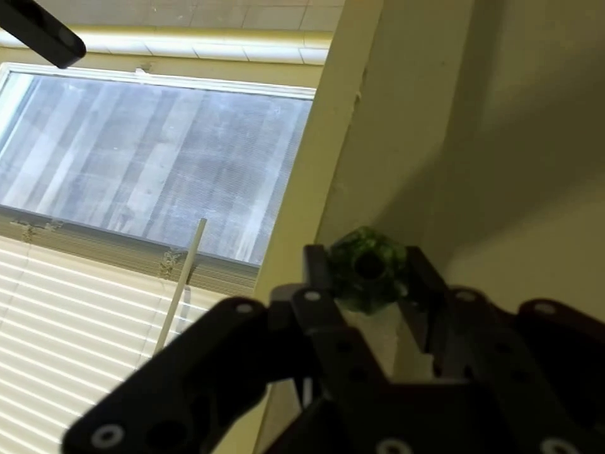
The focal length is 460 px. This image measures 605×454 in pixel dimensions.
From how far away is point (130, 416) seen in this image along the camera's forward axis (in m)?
0.082

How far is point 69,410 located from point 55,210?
35.6cm

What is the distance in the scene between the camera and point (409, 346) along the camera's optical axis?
0.565ft

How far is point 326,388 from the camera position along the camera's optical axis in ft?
0.284

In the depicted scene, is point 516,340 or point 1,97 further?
point 1,97

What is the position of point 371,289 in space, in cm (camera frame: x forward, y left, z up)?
(15.1, -2.2, -2.0)

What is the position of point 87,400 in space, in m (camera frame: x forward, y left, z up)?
(0.617, 0.294, -0.237)

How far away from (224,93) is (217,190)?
7.26 inches

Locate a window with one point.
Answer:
(147, 164)

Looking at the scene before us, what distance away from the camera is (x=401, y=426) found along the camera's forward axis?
76 millimetres

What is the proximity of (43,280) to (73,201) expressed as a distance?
0.162 meters

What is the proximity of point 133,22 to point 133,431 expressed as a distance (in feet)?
2.708

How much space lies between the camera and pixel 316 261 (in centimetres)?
15.3

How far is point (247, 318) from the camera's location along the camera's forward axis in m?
0.115

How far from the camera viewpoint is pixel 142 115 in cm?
83.2

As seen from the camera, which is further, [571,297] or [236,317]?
[571,297]

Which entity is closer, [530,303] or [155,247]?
[530,303]

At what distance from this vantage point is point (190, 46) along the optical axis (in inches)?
29.05

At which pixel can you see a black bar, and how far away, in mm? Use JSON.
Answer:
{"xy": [36, 32], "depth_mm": 458}
